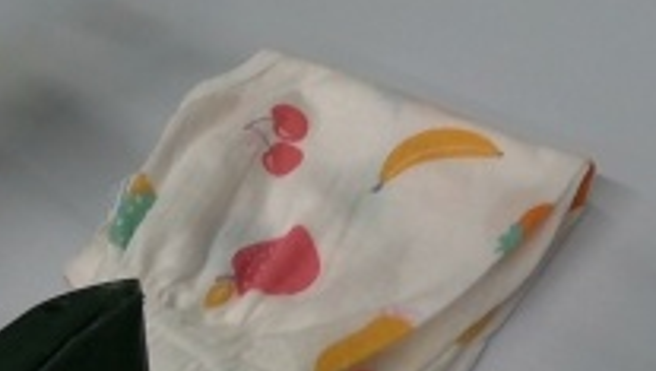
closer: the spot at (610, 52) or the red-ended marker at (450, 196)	Not in this picture.
pixel of the folded cloth	(337, 264)
